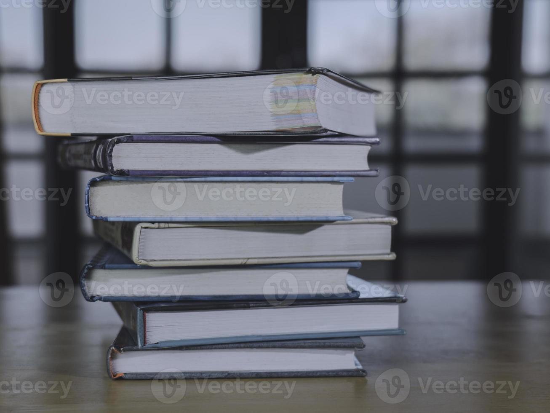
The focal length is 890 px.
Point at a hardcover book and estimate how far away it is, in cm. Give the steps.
Location: (206, 103)
Edge pixels: (32, 106), (370, 103)
Apparent size = sqrt((370 - 32)^2 + (106 - 103)^2) = 338 px
Actual size ≈ 17.9 cm
Depth = focal length * actual size / apparent size = 890 * 17.9 / 338 = 47.1 cm
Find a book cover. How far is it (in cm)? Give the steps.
Location: (106, 147)
Edge pixels: (57, 154), (379, 141)
Apparent size = sqrt((379 - 57)^2 + (154 - 141)^2) = 322 px
Actual size ≈ 17.3 cm
Depth = focal length * actual size / apparent size = 890 * 17.3 / 322 = 47.8 cm
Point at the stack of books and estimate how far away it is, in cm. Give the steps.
Location: (228, 219)
Edge pixels: (99, 79), (366, 373)
Apparent size = sqrt((366 - 99)^2 + (373 - 79)^2) = 397 px
Actual size ≈ 21.4 cm
Depth = focal length * actual size / apparent size = 890 * 21.4 / 397 = 48.0 cm
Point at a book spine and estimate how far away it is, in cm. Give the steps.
Location: (84, 156)
Edge pixels: (57, 154), (107, 156)
Apparent size = sqrt((107 - 57)^2 + (156 - 154)^2) = 50 px
Actual size ≈ 2.8 cm
Depth = focal length * actual size / apparent size = 890 * 2.8 / 50 = 49.8 cm
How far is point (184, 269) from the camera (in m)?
0.483
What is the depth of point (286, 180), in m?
0.478
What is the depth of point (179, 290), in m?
0.482
